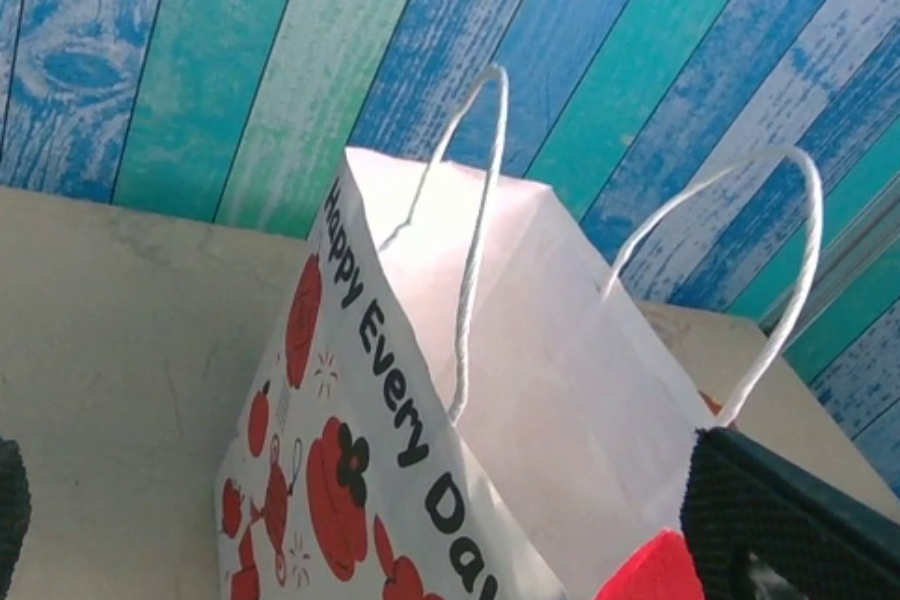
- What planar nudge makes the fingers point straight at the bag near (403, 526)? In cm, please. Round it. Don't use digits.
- right by two centimetres; down by twelve centimetres
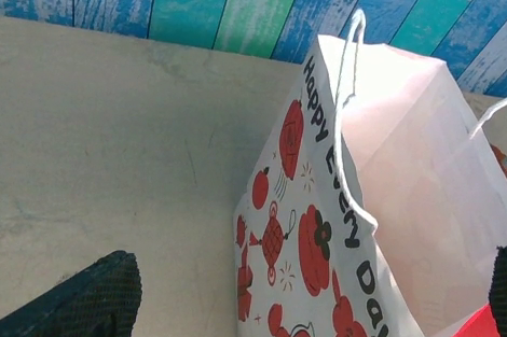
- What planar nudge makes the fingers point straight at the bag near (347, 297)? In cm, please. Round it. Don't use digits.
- right by two centimetres; down by eleven centimetres
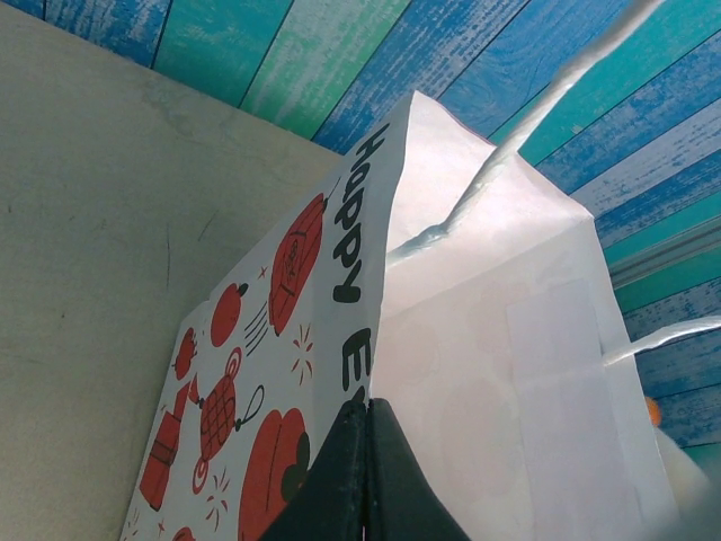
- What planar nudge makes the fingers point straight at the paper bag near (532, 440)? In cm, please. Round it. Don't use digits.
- right by seven centimetres; down by eight centimetres
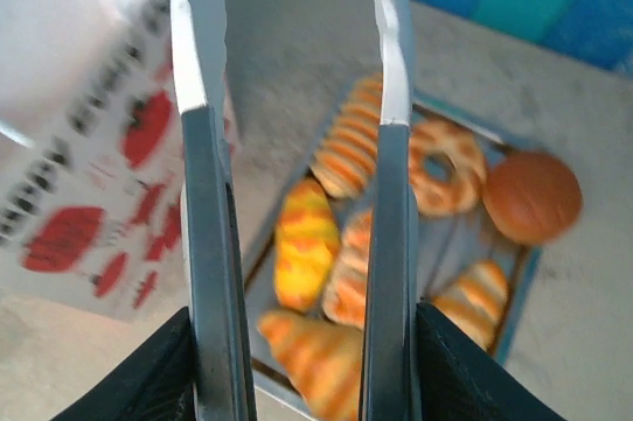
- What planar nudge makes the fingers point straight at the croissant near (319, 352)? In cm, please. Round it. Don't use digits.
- right by one centimetre; down by twenty-three centimetres
